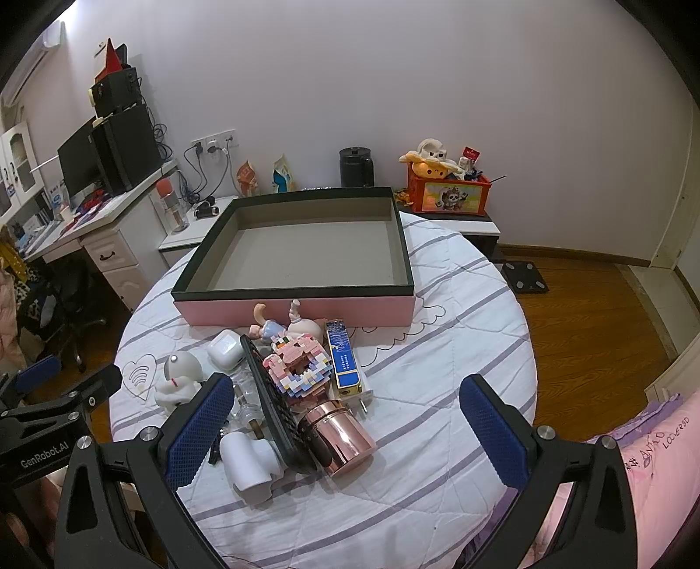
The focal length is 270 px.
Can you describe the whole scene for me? A gripper with blue pads is held over a rounded surface covered in white quilted fabric with stripes, where assorted small items sit in front of an open box. Behind it are a plain pale wall, a desk with a monitor on the left, and an orange crate of toys. Wooden flooring and some pink bedding are visible on the right.
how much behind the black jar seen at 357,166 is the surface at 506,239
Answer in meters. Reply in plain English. Around 0.385 m, I think.
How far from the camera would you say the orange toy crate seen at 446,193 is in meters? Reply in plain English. Roughly 0.963 m.
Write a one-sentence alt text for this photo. A two-jawed gripper reaches toward a cluster of small objects and an open box on a striped white quilted surface in a room.
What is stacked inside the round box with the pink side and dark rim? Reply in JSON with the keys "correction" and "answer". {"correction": "The box is rectangular, not round.", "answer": "Nothing is stacked inside it; it looks empty."}
